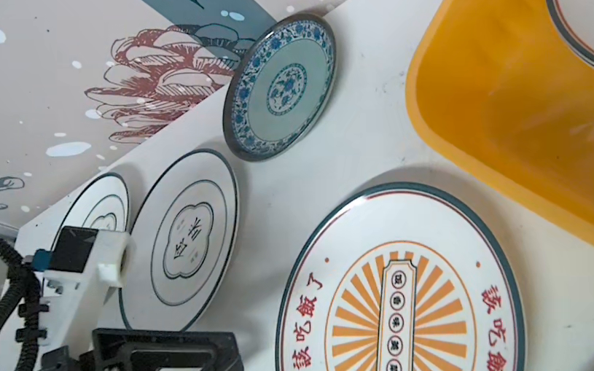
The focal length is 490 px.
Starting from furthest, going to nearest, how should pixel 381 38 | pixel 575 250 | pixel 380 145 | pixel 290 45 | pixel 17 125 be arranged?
pixel 17 125
pixel 290 45
pixel 381 38
pixel 380 145
pixel 575 250

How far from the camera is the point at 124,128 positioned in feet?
2.184

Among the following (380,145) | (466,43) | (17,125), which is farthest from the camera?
(17,125)

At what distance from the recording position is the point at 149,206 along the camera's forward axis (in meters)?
0.568

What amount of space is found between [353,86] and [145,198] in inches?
10.95

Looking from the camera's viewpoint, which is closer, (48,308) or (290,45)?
(48,308)

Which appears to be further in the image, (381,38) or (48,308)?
(381,38)

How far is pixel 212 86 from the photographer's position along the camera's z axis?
0.601 metres

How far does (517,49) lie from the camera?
0.318 metres

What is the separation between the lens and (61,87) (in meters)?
0.603

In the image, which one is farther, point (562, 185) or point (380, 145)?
point (380, 145)

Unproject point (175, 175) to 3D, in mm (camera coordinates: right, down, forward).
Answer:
(-131, -14, 553)

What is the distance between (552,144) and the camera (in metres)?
0.288

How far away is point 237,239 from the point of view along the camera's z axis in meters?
0.469

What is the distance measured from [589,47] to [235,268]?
12.94 inches

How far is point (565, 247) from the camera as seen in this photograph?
0.273m

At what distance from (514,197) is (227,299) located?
292 mm

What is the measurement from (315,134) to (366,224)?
108 mm

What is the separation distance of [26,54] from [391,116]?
16.55 inches

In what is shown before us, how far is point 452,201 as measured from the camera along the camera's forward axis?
311mm

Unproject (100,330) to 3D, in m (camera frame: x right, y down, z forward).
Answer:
(-0.109, 0.074, 0.299)

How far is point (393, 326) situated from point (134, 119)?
0.452 m

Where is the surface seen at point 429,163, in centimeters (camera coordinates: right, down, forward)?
(9.7, -1.6, 35.2)
